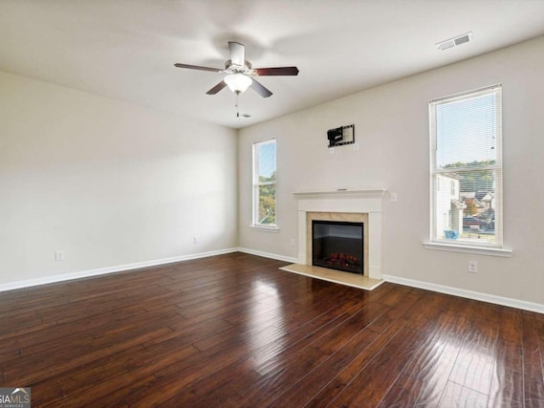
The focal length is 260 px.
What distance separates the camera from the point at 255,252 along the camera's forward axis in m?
5.77

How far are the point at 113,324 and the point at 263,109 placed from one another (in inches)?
153

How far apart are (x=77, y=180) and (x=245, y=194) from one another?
307 cm

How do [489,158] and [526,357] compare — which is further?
[489,158]

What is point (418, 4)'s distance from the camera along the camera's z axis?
2197 millimetres

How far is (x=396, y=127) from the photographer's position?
3.66m

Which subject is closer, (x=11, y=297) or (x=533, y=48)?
(x=533, y=48)

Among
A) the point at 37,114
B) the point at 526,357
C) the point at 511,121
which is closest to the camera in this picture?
the point at 526,357

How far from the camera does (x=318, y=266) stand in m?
4.59

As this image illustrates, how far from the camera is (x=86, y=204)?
4085 mm

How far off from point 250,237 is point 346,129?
122 inches

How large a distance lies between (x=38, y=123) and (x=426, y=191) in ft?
17.5

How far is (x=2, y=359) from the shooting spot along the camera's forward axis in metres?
1.96

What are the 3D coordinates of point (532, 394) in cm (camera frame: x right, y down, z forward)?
(155, 114, 156)

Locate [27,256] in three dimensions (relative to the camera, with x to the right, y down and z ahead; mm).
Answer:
(-3303, 711, 3612)

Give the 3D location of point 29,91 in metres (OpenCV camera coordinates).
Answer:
(-3.28, -1.52, 3.62)

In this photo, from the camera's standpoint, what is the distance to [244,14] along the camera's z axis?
234cm

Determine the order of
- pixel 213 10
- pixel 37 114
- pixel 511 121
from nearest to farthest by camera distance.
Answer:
pixel 213 10, pixel 511 121, pixel 37 114

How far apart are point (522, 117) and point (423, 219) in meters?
1.46

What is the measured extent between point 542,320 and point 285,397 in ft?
8.70

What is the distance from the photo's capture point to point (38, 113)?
369 cm

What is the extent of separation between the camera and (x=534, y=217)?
2685mm

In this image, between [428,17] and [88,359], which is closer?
[88,359]
